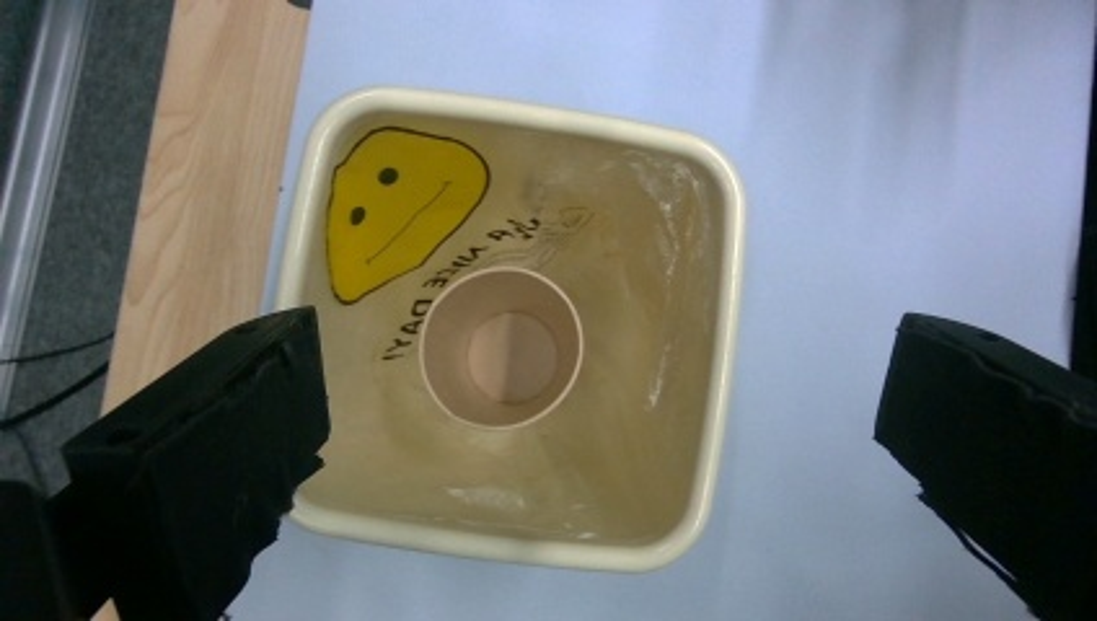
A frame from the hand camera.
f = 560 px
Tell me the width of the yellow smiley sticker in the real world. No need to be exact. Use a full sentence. The yellow smiley sticker is approximately 3 inches in width.
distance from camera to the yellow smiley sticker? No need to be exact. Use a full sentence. The camera sees the yellow smiley sticker at a depth of 9 inches.
